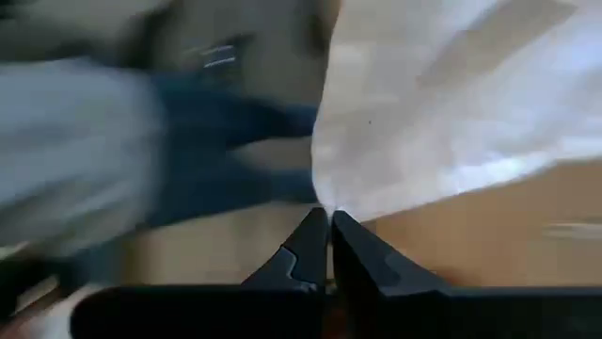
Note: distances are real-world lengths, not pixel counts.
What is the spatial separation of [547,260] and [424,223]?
12.7cm

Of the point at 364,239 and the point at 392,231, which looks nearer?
the point at 364,239

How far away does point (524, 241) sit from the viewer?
30.6 centimetres

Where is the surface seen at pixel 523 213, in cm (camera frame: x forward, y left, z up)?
(30.7, -22.6, -4.3)

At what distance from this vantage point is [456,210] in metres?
0.358

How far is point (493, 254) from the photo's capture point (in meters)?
0.328

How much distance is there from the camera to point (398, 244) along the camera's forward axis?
41.7 centimetres

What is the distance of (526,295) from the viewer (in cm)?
3.4

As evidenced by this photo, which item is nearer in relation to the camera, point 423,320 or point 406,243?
point 423,320

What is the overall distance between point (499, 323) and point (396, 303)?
0.019 metres

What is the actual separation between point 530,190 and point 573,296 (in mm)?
334

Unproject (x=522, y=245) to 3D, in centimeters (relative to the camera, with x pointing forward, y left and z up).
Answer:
(30.7, -22.5, -7.5)

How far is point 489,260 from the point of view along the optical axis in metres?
0.330

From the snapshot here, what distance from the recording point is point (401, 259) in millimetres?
68

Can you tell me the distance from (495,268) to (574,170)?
12.3cm

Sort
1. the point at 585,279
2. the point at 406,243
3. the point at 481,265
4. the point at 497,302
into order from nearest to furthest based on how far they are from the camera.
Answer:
the point at 497,302
the point at 585,279
the point at 481,265
the point at 406,243

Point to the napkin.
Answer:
(324, 193)

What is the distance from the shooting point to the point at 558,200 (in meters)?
0.286
